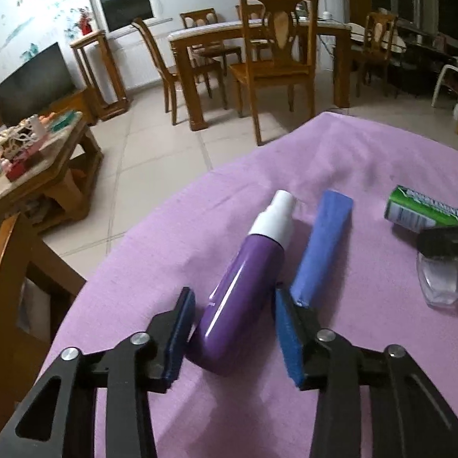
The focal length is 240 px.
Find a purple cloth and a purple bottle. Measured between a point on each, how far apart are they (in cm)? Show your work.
Purple cloth: pixel (246, 425), depth ≈ 8.4 cm
Purple bottle: pixel (235, 303), depth ≈ 9.1 cm
Difference in the image plane ≈ 5.9 cm
Depth difference = 9.1 - 8.4 = 0.7 cm
Distance = √(difference in the image plane² + depth difference²) = √(5.9² + 0.7²) = 5.9 cm
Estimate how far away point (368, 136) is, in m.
0.20
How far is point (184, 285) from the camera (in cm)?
12.9
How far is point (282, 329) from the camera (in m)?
0.09
